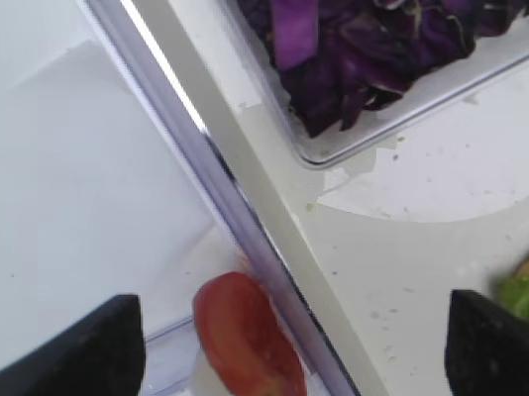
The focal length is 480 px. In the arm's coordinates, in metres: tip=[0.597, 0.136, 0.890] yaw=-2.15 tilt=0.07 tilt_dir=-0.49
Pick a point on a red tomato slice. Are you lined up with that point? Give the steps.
Red tomato slice: pixel (255, 360)
Going straight down, the gripper lands at: (293, 208)
Offset right in the picture ≈ -0.015 m
Offset up in the picture ≈ -0.047 m
Picture right, in the arm's axes = (cos(yaw), sin(yaw)) = (cos(-2.15), sin(-2.15)) = (-0.547, -0.837)
Picture up, in the arm's axes = (-sin(yaw), cos(yaw)) = (0.837, -0.547)
Move = offset right * picture right + offset up * picture up = -0.015 * (-0.547, -0.837) + (-0.047) * (0.837, -0.547) = (-0.031, 0.038) m
Goal = tip + move = (0.597, 0.136) + (-0.031, 0.038) = (0.566, 0.174) m
Length of the move = sqrt((-0.031)^2 + 0.038^2) = 0.049 m
Lined up (within 0.02 m)? 0.049 >= 0.02, so no
